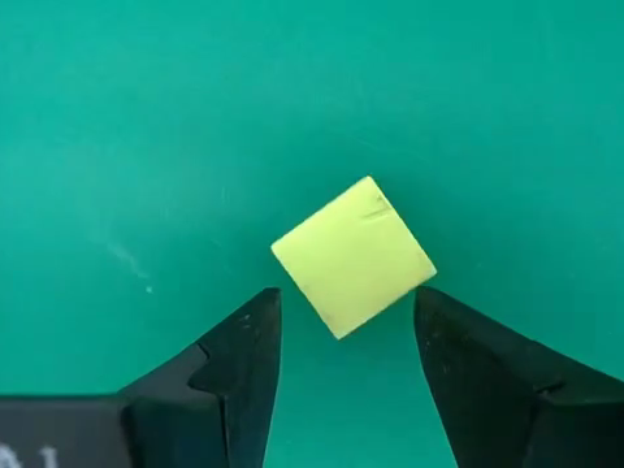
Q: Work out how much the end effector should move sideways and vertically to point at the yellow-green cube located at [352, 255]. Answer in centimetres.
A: 0.1 to the right; 1.4 up
